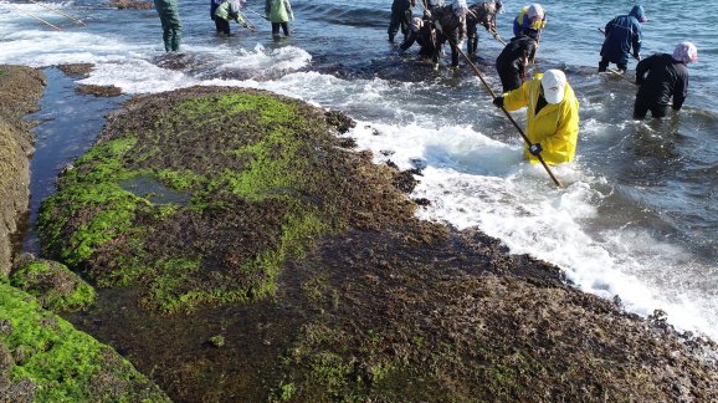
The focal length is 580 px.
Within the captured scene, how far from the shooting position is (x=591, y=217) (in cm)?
671

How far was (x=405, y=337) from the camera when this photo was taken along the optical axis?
180 inches

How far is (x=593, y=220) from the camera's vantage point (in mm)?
6628

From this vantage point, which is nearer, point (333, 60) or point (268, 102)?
point (268, 102)

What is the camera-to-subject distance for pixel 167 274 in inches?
216

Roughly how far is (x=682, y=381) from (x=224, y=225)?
4.57 m

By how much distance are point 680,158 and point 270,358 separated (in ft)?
24.0

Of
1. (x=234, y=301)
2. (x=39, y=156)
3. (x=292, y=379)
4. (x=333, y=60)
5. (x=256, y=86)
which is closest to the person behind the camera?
(x=292, y=379)

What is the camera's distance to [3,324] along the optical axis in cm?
445

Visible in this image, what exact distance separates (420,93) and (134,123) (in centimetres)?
564

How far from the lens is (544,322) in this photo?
15.4 ft

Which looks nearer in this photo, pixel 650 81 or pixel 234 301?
pixel 234 301

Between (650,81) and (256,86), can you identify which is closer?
(650,81)

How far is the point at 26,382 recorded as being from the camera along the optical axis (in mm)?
3852

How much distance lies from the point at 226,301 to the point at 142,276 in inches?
36.9

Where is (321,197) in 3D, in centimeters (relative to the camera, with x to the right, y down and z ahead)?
(-45, -5, 700)

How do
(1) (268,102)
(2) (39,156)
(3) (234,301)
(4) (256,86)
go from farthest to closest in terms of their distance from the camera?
(4) (256,86) → (1) (268,102) → (2) (39,156) → (3) (234,301)

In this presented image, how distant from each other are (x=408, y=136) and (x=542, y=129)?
246 centimetres

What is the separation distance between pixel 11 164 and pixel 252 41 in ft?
37.6

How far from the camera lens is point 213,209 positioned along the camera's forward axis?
6.62 m

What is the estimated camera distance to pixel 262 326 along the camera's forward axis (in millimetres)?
4776

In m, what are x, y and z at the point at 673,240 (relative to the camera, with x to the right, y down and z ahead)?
(3.58, 0.44, 6.26)

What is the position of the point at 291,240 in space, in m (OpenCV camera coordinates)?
(-0.70, 0.41, 6.06)
